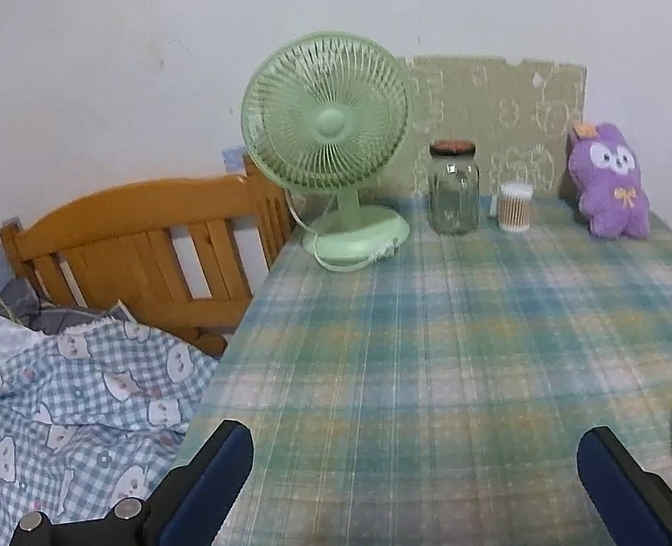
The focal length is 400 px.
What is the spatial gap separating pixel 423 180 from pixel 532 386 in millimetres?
483

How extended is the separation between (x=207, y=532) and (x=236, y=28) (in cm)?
76.1

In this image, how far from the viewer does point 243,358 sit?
0.429 m

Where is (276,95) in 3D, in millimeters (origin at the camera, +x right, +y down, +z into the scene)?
(-80, -214, 450)

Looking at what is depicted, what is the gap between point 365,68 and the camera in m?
0.435

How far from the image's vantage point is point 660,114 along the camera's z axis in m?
0.540

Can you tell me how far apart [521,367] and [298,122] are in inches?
14.65

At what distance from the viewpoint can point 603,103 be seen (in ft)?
1.859

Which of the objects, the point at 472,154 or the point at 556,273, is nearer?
the point at 556,273

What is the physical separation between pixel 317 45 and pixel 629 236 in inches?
22.20

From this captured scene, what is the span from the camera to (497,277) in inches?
19.43

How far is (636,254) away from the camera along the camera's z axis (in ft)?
1.609

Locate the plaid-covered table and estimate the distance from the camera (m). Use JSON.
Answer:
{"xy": [442, 377], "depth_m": 0.358}

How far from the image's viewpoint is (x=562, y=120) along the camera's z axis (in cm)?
60.5

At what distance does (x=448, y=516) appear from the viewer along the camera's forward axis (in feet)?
0.775

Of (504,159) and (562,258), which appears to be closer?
(562,258)

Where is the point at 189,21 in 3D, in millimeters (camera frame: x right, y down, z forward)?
(-301, -476, 621)

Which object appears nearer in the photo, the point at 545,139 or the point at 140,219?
the point at 545,139
